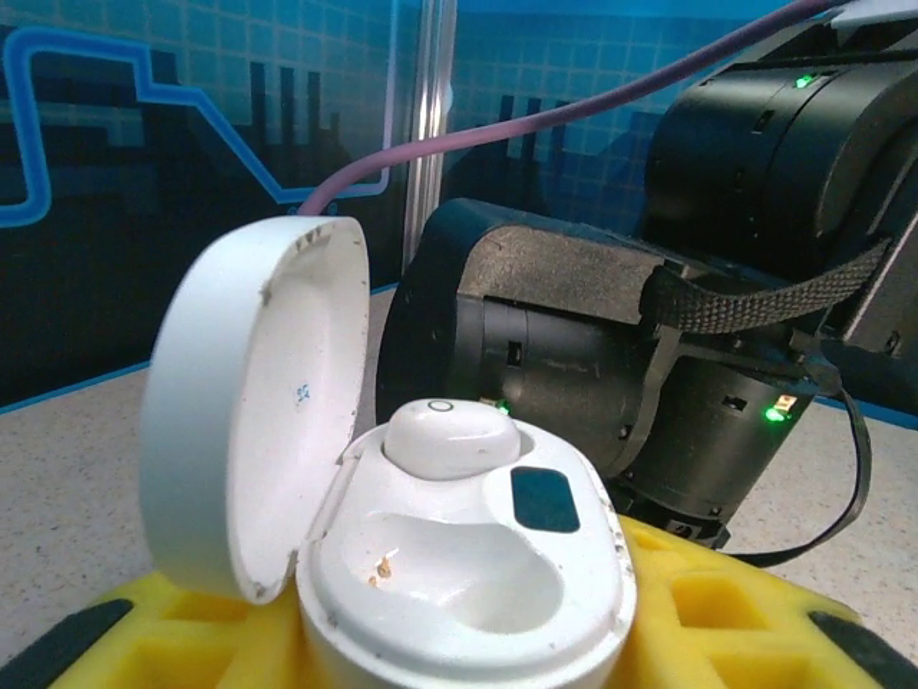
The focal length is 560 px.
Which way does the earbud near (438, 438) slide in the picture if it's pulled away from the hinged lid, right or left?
right
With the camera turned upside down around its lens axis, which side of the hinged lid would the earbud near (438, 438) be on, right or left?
left
